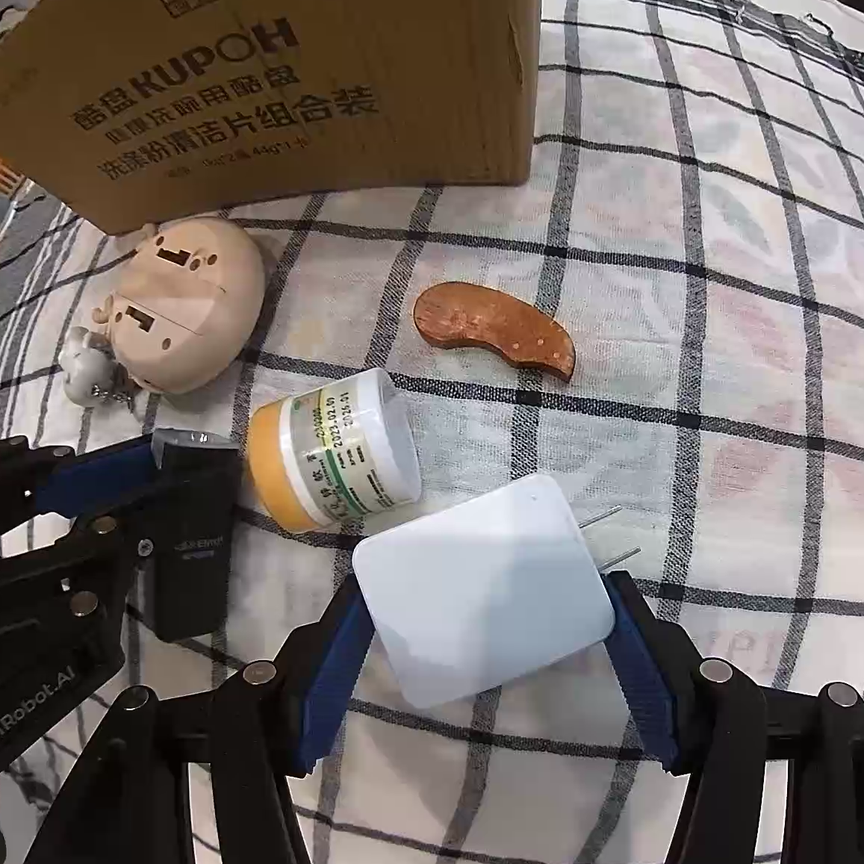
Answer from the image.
1. Does the white charger at (x=479, y=594) stretch wider than 20 mm?
yes
2. Which would the camera see as farther away: the plaid cloth at (x=812, y=402) or the white charger at (x=479, y=594)?
plaid cloth
